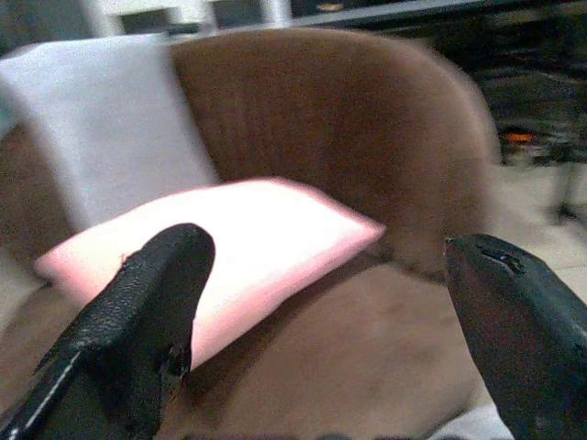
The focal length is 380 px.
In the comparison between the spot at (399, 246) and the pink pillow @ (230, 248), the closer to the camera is the pink pillow @ (230, 248).
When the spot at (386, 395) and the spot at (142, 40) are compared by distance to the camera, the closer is the spot at (386, 395).
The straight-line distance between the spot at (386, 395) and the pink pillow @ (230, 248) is 25.2 centimeters.
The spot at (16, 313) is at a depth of 65.3 centimeters.
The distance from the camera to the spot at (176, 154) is 67.0 centimeters.
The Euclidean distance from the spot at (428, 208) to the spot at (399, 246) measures 8.9 centimeters.
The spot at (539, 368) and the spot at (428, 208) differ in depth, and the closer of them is the spot at (539, 368).
